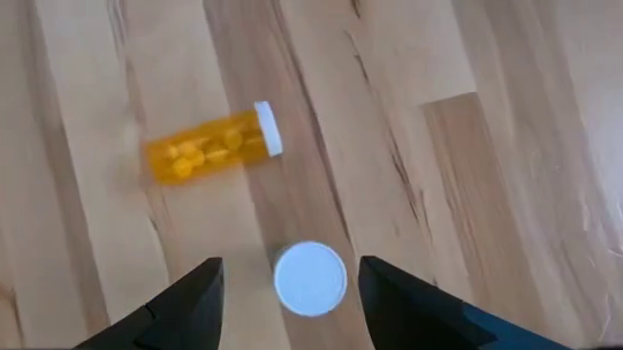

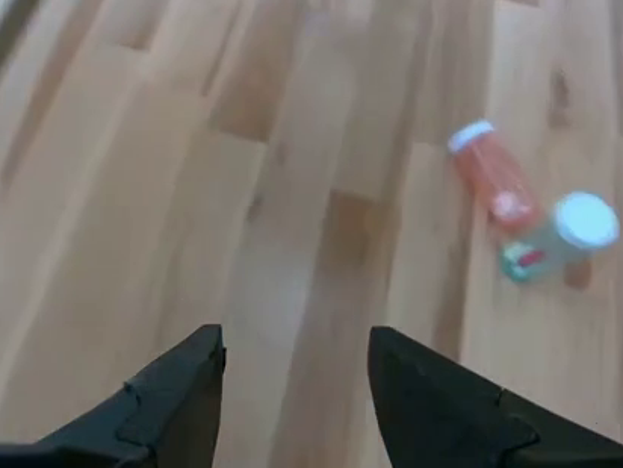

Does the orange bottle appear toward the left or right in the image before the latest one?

left

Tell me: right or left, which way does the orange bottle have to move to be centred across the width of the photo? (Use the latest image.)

left

